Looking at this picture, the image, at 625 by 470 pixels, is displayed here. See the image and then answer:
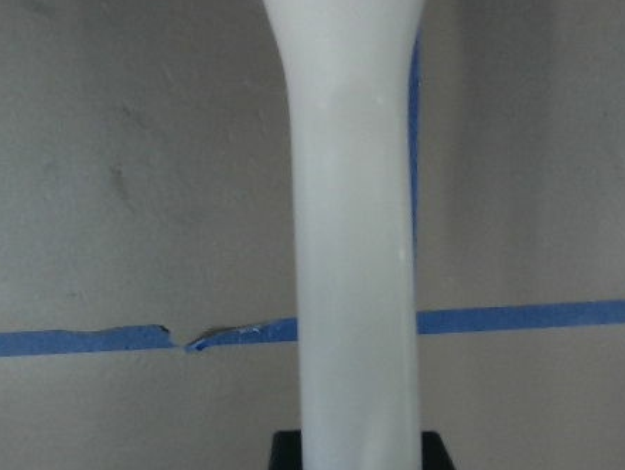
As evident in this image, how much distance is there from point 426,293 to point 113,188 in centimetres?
11.3

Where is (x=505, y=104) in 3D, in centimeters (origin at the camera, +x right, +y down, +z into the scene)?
(6.0, -4.1, 20.6)

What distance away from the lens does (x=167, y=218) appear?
0.22 m

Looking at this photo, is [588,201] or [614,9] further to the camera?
[588,201]

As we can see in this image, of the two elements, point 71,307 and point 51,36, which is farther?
point 71,307

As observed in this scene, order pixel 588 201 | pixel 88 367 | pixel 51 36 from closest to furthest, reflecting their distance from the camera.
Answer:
pixel 51 36
pixel 588 201
pixel 88 367

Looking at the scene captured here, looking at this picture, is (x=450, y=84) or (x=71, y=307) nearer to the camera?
(x=450, y=84)

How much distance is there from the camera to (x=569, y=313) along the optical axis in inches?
9.34

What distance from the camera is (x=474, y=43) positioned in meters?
0.20

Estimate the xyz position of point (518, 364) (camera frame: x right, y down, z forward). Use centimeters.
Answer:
(7.7, 4.8, 24.5)

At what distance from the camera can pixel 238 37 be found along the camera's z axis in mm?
196

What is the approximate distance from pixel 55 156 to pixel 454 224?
132 mm

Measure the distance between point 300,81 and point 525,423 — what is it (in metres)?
0.18

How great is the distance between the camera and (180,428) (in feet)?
0.83

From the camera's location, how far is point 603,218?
22.3 cm

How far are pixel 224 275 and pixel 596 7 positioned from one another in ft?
0.47

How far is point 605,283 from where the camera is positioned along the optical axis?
0.23m

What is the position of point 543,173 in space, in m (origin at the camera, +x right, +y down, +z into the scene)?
(0.076, -0.020, 0.216)

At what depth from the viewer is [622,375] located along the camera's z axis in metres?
0.25

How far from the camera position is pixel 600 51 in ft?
0.66

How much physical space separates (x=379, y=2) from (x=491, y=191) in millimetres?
108

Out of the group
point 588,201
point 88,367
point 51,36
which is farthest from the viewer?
point 88,367

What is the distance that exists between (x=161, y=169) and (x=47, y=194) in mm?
39
